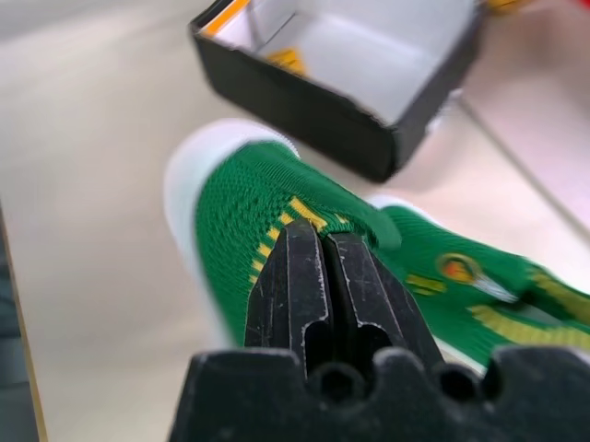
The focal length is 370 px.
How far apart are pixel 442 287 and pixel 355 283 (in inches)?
5.44

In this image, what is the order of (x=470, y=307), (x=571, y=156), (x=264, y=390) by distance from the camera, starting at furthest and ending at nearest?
(x=571, y=156) > (x=470, y=307) > (x=264, y=390)

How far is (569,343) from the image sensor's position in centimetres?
15.6

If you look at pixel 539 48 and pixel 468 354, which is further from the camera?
pixel 539 48

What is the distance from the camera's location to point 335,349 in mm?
64

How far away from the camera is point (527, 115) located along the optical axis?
0.271 m

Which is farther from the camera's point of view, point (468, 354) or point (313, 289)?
point (468, 354)

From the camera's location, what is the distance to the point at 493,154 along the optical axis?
0.855 ft

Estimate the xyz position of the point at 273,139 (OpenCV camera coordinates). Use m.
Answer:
(-0.007, -0.033, 0.146)

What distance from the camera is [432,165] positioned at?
26.6 cm

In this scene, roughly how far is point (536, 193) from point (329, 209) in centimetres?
20.5

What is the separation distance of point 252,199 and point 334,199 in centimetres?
2.8

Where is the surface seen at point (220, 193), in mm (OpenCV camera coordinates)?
(-25, -10, 129)

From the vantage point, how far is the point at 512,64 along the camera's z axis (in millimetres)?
293

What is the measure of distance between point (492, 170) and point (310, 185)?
194mm

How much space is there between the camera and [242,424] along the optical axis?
48mm

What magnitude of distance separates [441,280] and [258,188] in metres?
0.118

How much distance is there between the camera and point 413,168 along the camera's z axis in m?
0.267

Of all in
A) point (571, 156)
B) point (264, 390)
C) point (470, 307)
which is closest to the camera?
point (264, 390)

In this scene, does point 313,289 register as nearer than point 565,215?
Yes

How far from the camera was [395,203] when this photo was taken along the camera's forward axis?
0.251m

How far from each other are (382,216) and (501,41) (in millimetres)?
284

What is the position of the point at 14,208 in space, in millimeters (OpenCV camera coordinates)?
(-217, -10, 283)
